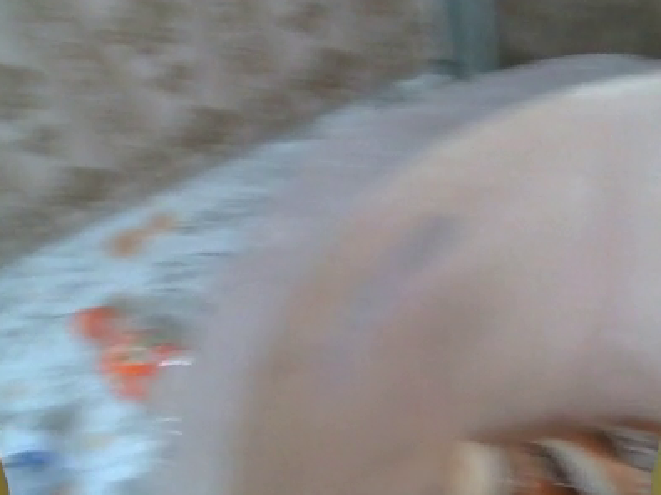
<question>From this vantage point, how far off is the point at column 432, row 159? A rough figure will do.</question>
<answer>about 21 centimetres</answer>
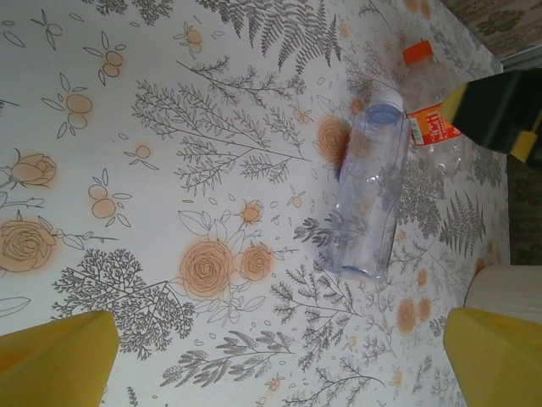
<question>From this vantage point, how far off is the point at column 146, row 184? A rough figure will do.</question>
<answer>about 21 centimetres</answer>
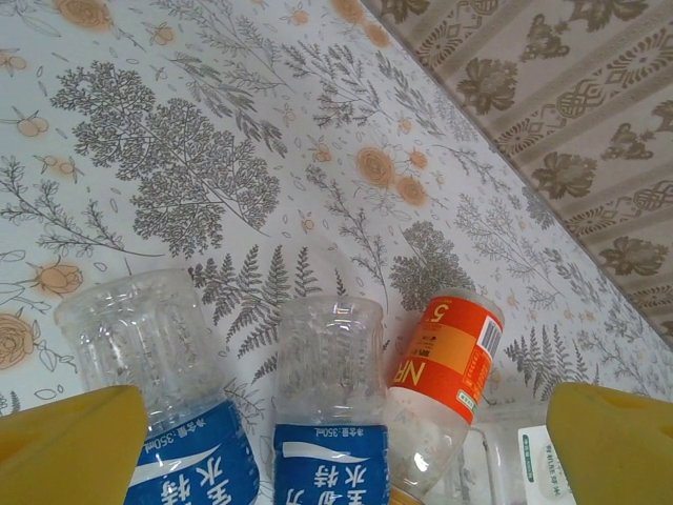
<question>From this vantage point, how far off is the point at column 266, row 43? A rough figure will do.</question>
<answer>about 35 centimetres</answer>
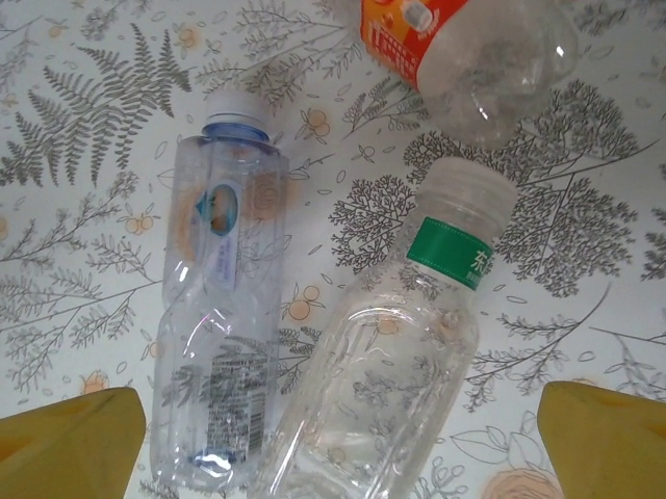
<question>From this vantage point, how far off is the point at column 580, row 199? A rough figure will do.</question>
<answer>about 19 centimetres</answer>
